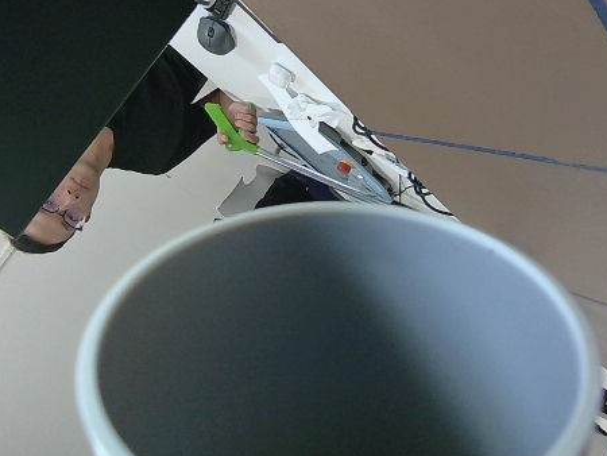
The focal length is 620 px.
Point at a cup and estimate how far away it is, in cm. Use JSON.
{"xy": [324, 335], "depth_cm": 15.6}
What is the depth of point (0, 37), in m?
0.632
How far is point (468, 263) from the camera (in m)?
0.144
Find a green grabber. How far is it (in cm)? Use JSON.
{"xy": [216, 112], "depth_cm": 143.6}
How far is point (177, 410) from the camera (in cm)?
13.6
